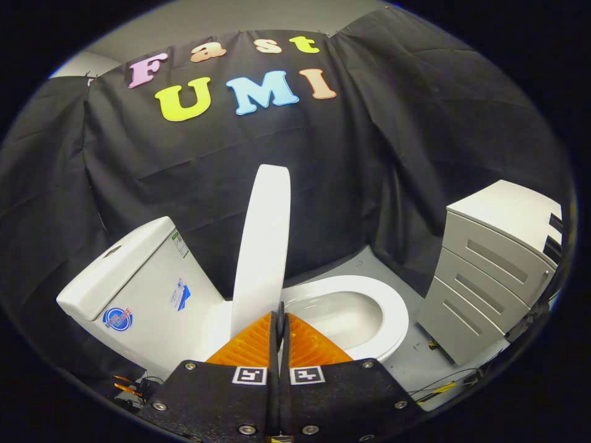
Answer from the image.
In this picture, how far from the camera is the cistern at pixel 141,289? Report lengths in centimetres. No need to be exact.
22
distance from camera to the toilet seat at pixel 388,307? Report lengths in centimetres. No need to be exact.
36
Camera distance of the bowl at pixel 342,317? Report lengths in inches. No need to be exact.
18
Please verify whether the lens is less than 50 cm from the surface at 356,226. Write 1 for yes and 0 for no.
0
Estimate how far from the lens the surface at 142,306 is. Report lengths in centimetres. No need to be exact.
20
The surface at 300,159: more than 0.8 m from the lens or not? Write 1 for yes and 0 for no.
1
